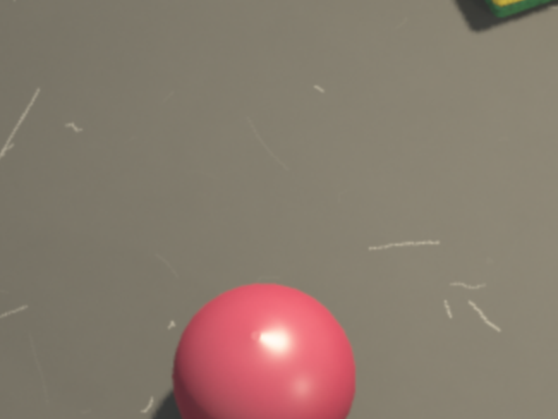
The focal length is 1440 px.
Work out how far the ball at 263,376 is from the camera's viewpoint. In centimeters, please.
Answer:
About 42.4 cm from the camera.
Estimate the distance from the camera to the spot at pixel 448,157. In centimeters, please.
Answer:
Looks like 52.1 cm.
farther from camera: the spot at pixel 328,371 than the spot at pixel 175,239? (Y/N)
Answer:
N
